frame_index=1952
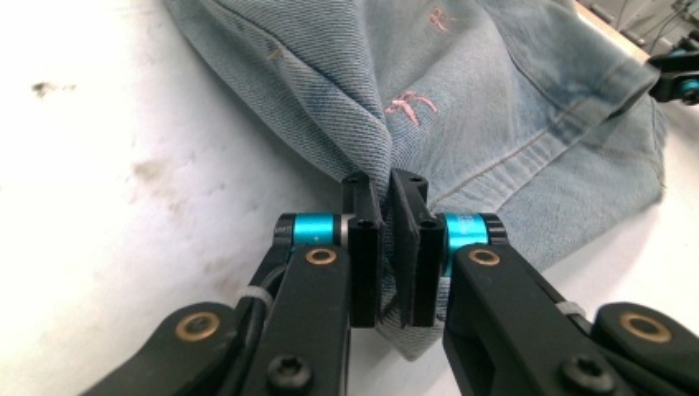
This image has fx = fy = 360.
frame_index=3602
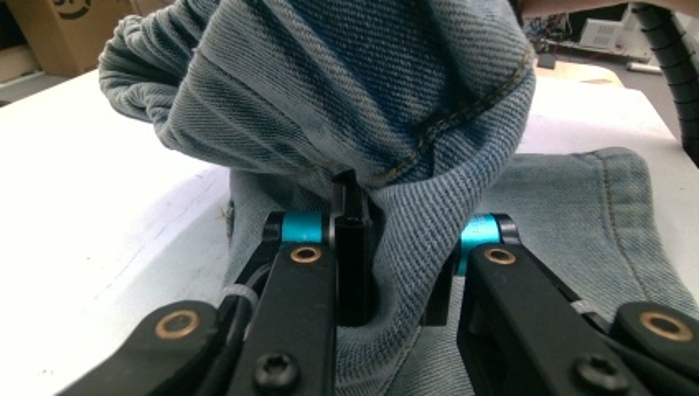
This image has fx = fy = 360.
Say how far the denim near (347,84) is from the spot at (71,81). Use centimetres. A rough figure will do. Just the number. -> 41
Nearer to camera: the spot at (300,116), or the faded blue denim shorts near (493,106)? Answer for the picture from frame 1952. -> spot at (300,116)
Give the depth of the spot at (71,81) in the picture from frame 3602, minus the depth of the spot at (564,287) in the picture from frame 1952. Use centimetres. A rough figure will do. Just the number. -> 19
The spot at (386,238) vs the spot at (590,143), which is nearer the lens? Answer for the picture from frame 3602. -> spot at (386,238)
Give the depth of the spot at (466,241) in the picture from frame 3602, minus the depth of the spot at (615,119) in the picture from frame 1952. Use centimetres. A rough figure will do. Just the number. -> -19
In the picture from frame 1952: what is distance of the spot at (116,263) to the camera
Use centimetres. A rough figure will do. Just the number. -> 11
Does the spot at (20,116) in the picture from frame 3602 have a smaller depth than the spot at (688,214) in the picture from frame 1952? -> No.
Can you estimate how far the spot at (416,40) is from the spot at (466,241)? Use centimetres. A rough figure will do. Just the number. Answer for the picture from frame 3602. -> 5
